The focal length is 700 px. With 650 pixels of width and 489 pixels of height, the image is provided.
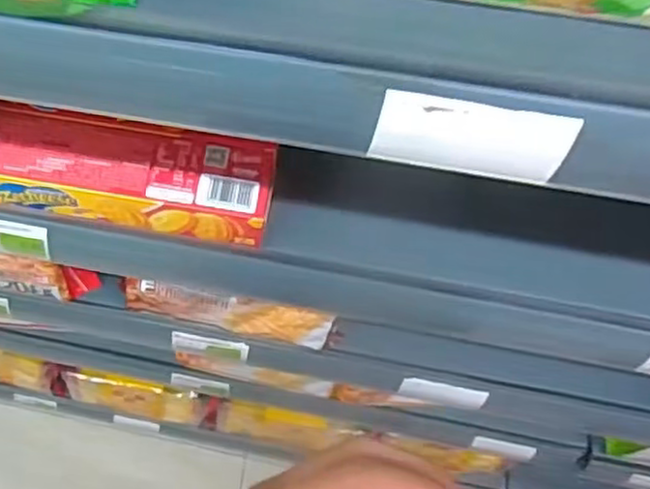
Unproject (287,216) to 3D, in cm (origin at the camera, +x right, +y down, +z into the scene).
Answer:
(-3.9, -2.7, 66.3)

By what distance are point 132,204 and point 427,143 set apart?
236 millimetres

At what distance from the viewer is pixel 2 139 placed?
1.557 ft

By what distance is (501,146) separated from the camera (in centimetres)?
33.2

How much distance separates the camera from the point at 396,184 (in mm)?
690

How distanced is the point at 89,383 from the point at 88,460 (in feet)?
1.085

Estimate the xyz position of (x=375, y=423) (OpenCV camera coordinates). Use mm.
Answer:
(66, 271, 1109)

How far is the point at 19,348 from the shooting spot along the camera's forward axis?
3.365ft

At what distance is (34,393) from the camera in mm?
1175

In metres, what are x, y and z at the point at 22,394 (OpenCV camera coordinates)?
(-0.544, 0.272, 1.182)

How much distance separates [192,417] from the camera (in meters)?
1.159

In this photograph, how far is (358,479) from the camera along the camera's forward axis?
0.265 meters

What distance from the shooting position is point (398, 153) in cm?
33.6

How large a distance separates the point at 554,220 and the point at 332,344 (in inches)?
9.72

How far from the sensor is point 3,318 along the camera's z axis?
3.059 ft

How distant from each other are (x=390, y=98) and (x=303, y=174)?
1.137 feet
